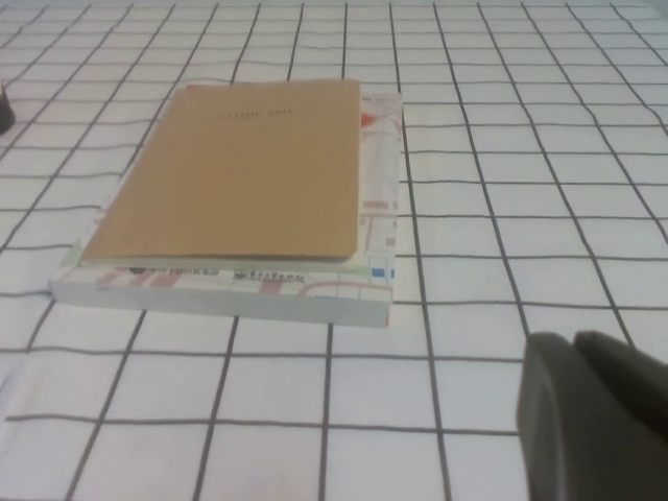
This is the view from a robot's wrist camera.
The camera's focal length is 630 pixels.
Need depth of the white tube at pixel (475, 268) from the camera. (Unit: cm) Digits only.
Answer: not found
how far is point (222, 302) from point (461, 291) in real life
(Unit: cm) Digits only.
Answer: 12.6
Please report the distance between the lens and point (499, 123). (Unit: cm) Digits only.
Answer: 48.6
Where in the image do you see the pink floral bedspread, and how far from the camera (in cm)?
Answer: no pink floral bedspread in this image
